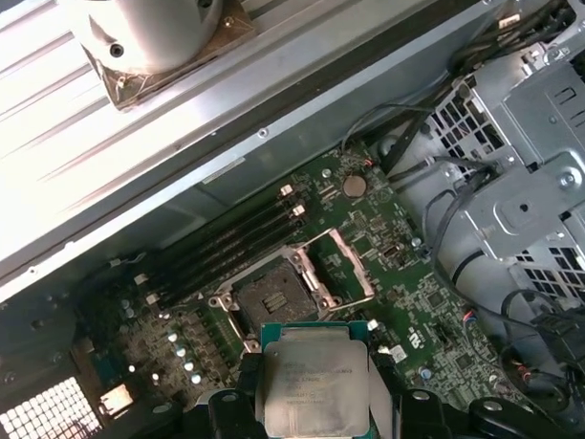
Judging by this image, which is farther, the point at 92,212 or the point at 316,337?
the point at 92,212

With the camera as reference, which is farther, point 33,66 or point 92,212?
point 33,66

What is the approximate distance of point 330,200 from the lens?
0.342 metres

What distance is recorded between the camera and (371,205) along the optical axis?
1.119 ft

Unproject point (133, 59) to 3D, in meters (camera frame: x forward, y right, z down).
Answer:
(0.353, -0.148, -0.149)

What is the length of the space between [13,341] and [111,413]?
0.111m

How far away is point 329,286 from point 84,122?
0.954ft

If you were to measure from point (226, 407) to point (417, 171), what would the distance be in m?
0.302

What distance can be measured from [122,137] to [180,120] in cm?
6.0

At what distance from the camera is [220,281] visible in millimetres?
338

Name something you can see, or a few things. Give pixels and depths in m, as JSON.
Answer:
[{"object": "cpu cover", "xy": [342, 263], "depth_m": 0.337}]

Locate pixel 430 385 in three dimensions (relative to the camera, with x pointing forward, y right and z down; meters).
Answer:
(0.326, 0.120, 0.145)

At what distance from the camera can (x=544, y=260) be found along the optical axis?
0.301 meters

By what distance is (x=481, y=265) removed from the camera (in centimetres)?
34.6

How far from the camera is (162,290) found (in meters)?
0.336

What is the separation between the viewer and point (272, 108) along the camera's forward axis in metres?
0.198

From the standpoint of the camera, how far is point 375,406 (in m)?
0.139

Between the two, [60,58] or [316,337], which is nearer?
[316,337]
